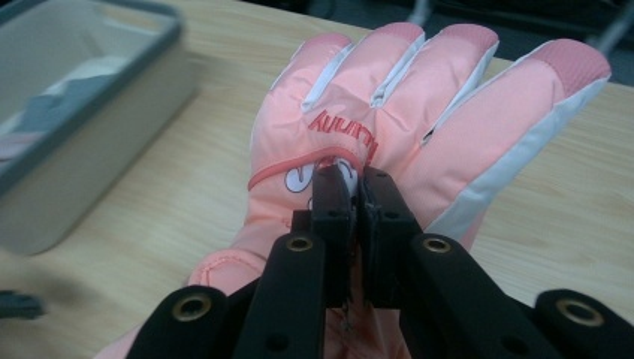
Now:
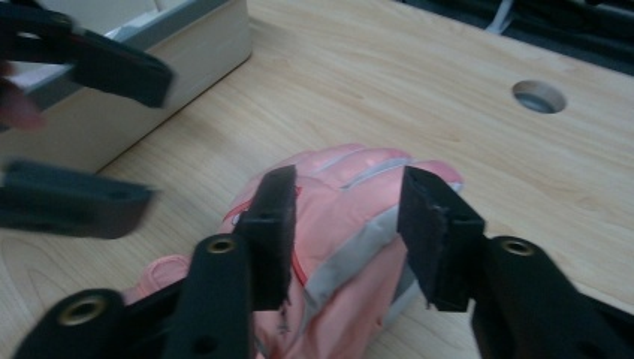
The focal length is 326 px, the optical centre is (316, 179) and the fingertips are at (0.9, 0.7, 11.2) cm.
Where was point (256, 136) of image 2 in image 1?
[218, 166]
